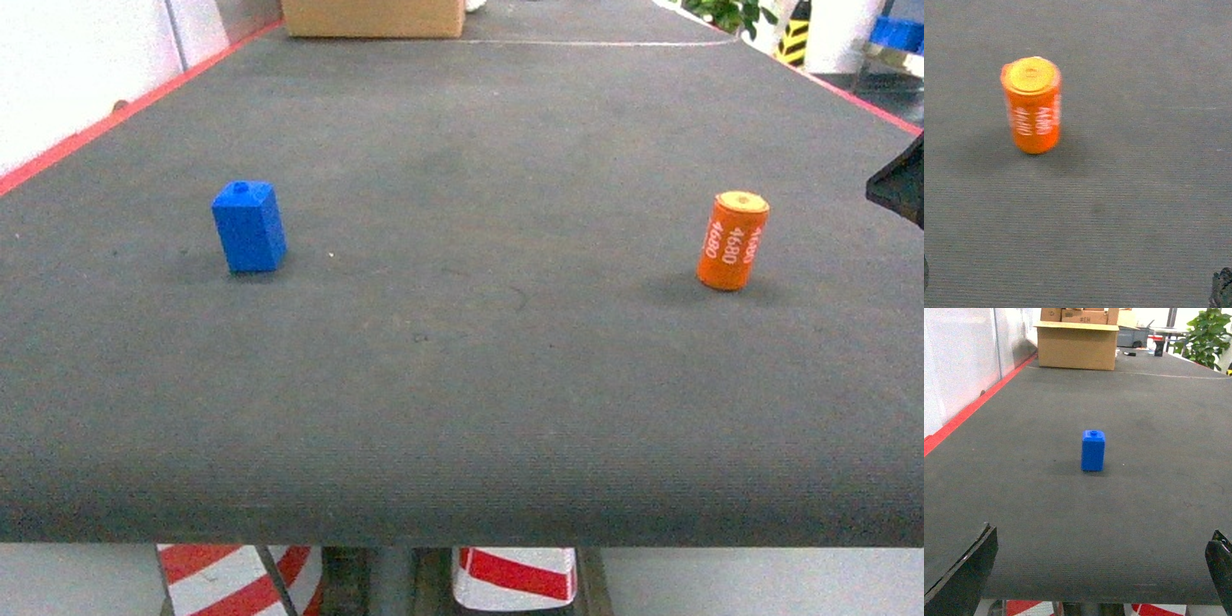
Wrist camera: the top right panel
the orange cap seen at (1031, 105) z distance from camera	255 mm
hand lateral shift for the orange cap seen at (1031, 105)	13 mm left
